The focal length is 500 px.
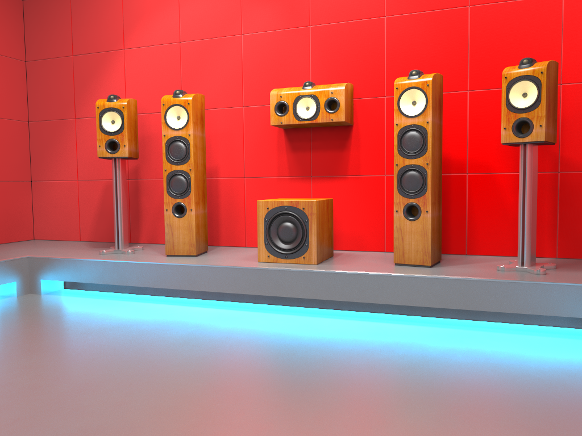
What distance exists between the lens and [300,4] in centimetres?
337

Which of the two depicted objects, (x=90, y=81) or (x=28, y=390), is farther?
(x=90, y=81)

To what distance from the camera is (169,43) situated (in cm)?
373

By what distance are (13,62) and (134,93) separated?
113 centimetres

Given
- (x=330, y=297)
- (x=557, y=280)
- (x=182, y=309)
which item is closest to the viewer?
(x=557, y=280)

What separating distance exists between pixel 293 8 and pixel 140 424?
2.81 m

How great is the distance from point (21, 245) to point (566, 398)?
3.78 meters

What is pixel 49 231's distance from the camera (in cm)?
426

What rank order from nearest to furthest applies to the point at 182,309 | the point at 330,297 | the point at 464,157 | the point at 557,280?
1. the point at 557,280
2. the point at 330,297
3. the point at 182,309
4. the point at 464,157

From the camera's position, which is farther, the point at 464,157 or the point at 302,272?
the point at 464,157

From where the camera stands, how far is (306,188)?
11.3 ft

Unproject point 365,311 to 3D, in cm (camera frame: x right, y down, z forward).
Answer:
(41, 51, 275)

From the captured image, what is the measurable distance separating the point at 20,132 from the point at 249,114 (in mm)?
2052

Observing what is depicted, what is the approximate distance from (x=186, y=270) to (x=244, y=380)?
120 centimetres

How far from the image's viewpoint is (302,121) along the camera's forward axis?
3181 millimetres

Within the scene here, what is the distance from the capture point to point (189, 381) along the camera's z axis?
1805 mm

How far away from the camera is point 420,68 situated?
10.3 ft

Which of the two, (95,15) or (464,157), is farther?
(95,15)

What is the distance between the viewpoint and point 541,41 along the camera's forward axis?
2.89 m

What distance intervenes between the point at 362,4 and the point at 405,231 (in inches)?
60.6

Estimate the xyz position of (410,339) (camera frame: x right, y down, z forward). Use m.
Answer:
(0.54, 0.54, 2.26)

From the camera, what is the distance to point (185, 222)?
3161mm

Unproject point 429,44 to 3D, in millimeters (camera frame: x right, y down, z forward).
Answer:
(855, -1068, 3101)
